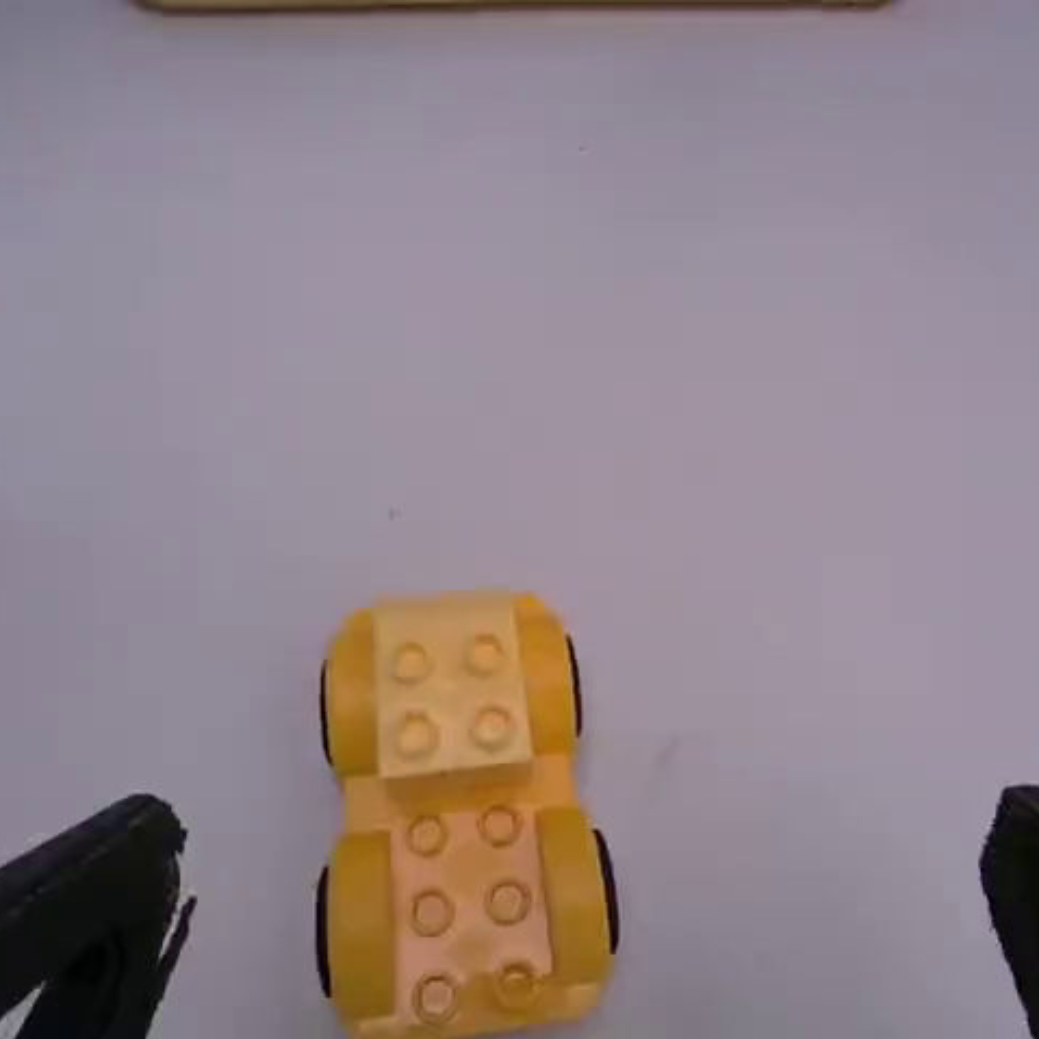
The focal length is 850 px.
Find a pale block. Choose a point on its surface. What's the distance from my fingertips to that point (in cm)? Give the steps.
Where the fingertips would meet: at (588, 842), depth ~ 9.5 cm
Pale block: at (452, 686), depth ~ 18.3 cm
Ahead = object depth - fingertip depth = 18.3 - 9.5 = 8.8 cm
Right of the fingertips ~ -2.9 cm
Down from the fingertips ~ -0.1 cm
Straight-line distance = sqrt(ahead**2 + right**2 + down**2) = sqrt(8.8**2 + (-2.9)**2 + (-0.1)**2) = 9.3 cm
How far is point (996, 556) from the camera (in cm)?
25.8
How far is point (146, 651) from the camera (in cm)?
21.9
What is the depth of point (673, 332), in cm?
29.1
